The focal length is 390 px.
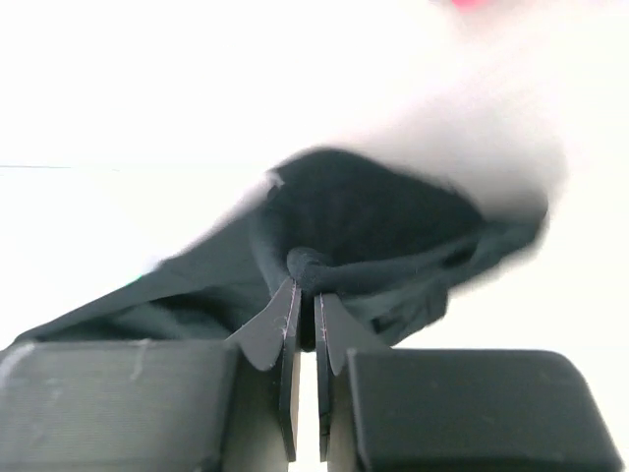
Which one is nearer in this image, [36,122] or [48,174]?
[36,122]

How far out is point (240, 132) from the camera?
0.566 m

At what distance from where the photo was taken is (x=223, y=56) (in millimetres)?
576

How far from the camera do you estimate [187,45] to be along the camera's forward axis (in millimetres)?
642

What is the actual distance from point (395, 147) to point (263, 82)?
22.9 cm

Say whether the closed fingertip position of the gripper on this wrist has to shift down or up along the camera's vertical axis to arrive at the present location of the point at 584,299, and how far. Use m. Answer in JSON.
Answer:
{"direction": "down", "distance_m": 0.031}

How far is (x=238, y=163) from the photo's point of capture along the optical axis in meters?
0.579

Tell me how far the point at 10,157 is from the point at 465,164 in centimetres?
94.0

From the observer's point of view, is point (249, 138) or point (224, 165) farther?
point (224, 165)

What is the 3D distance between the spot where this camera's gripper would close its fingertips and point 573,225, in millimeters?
250

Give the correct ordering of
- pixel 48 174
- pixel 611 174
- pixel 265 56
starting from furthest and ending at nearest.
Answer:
pixel 48 174 → pixel 265 56 → pixel 611 174

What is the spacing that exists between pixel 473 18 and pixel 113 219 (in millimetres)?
912

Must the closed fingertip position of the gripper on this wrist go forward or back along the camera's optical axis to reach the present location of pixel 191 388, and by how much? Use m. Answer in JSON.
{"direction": "back", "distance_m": 0.115}

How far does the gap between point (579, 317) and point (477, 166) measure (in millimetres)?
146

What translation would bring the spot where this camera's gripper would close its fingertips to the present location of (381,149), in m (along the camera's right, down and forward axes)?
(0.072, -0.108, 0.255)

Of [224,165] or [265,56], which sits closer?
[265,56]

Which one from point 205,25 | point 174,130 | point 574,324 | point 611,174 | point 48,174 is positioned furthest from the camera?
point 48,174

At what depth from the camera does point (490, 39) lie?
0.319m

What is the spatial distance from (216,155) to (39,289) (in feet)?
1.759

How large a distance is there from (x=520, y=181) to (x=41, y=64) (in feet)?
2.286

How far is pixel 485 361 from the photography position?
0.033m

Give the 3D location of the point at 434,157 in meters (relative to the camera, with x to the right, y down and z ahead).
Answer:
(0.113, -0.074, 0.365)

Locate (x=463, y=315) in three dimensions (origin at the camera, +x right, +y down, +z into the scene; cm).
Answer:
(14.0, 7.6, 36.4)

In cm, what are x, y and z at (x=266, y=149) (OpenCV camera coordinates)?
(-6.8, -11.8, 53.0)

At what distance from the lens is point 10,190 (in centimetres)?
82.8

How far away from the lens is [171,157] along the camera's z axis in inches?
28.50

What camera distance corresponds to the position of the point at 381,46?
389 millimetres
